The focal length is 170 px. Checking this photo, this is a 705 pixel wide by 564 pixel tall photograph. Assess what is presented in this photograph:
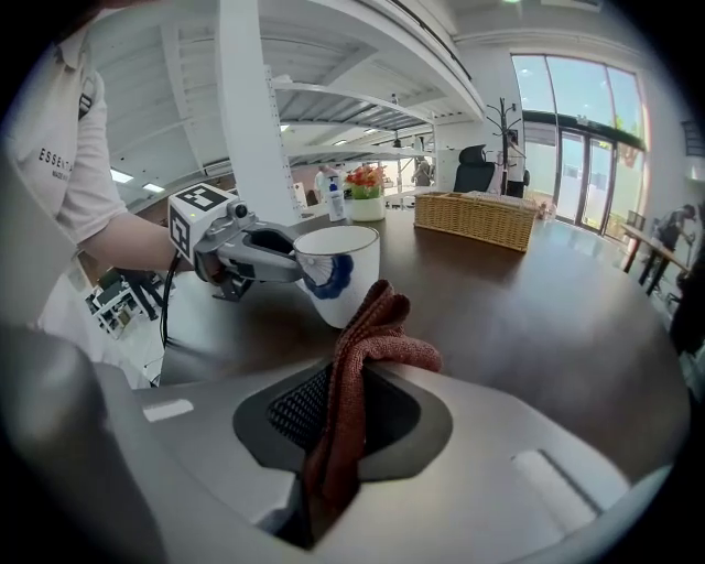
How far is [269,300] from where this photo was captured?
251 mm

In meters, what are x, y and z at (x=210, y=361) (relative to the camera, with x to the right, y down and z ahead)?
(-0.174, 0.107, 0.156)

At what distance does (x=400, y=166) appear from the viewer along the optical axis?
2.177 metres

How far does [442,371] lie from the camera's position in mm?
124

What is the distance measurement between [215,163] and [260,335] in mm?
5400

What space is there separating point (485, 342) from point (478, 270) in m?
0.152

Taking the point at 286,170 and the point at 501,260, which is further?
the point at 286,170

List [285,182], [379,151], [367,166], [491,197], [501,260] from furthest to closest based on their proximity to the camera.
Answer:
1. [379,151]
2. [285,182]
3. [367,166]
4. [491,197]
5. [501,260]

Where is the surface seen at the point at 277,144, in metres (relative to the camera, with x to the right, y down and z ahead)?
(-0.366, -0.649, 0.656)

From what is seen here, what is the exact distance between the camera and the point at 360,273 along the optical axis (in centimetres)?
14.3

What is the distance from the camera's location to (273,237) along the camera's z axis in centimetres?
20.7

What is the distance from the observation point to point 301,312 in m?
0.218

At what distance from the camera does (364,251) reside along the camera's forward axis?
140mm

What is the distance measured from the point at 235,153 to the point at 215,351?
0.992m

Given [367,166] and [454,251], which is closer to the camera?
[454,251]

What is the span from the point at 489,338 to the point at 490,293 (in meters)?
0.084

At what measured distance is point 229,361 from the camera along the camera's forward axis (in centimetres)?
15.7

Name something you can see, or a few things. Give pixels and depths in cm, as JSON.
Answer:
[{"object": "cloth", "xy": [355, 375], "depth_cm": 8.7}, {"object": "mug", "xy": [337, 273], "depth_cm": 13.6}]
